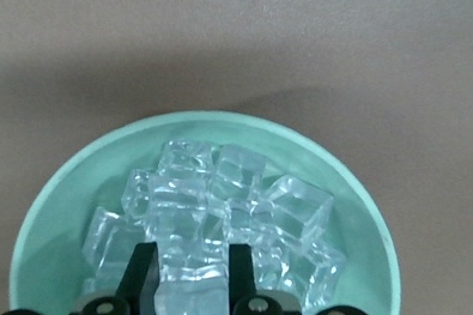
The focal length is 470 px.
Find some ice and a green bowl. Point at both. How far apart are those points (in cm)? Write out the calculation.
Ice: at (240, 168), depth ≈ 19.3 cm
Green bowl: at (48, 267), depth ≈ 17.9 cm
Difference across the image ≈ 8.4 cm
Depth difference = 19.3 - 17.9 = 1.4 cm
Total distance = √(difference across the image² + depth difference²) = √(8.4² + 1.4²) = 8.5 cm
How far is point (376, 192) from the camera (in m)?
0.217
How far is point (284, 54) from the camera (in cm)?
20.8
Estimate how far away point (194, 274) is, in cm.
19.9
